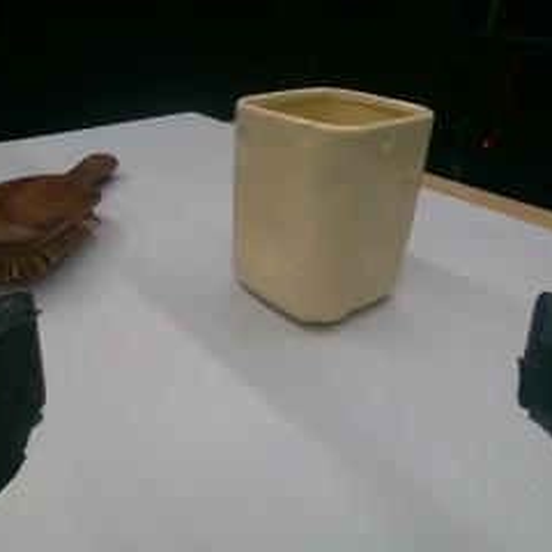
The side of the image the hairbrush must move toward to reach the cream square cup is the right.
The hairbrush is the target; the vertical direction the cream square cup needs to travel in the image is down.
